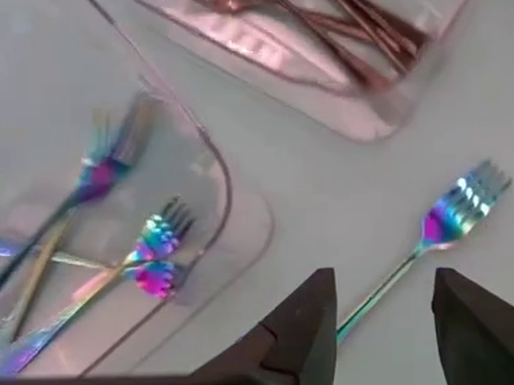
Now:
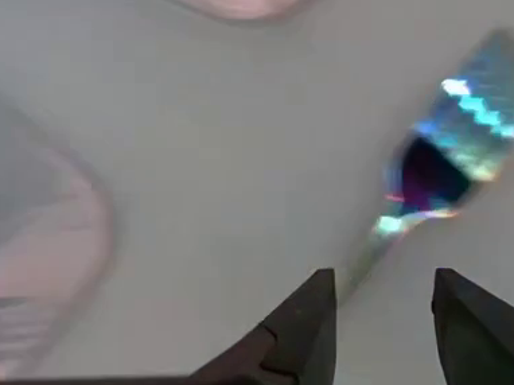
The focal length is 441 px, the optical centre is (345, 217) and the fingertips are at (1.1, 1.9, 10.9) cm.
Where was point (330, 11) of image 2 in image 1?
[403, 143]
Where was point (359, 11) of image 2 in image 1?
[418, 144]
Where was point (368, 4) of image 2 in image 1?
[422, 141]
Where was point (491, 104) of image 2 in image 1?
[476, 192]
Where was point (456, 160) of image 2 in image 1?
[453, 222]
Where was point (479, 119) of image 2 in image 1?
[469, 199]
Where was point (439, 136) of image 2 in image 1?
[446, 206]
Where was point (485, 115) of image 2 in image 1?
[472, 197]
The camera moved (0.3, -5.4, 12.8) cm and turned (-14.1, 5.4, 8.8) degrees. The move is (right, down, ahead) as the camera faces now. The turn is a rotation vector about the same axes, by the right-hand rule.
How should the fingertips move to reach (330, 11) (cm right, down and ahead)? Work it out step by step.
Match in image 1: (403, 143)
Lens distortion: small, but the shift is too small to rely on once the turn is undone
Depth ≈ 14.6 cm
Right of the camera = (x - centre x) * depth / focal length = (330 - 345) * 14.6 / 441 = -0.5 cm
Down from the camera = (y - centre y) * depth / focal length = (11 - 217) * 14.6 / 441 = -6.8 cm
From the fingertips = (right, down, depth) - fingertips = (-0.5, -6.8, 14.6) - (1.1, 1.9, 10.9) = (-1.6, -8.7, 3.7) cm
Between the fingers? no
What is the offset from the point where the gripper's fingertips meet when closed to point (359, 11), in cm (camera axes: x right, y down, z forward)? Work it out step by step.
Match in image 1: (418, 144)
Lens distortion: small
With the camera's turn undone = (418, 144) rotated by (14.1, -5.4, -8.8) degrees = (358, 19)
Disparity in y = 19 - 11 = 8 px, too small to triangulate
Depth ≈ 14.6 cm
Right of the camera = (x - centre x) * depth / focal length = (359 - 345) * 14.6 / 441 = 0.5 cm
Down from the camera = (y - centre y) * depth / focal length = (11 - 217) * 14.6 / 441 = -6.8 cm
From the fingertips = (right, down, depth) - fingertips = (0.5, -6.8, 14.6) - (1.1, 1.9, 10.9) = (-0.6, -8.7, 3.7) cm
Between the fingers? no
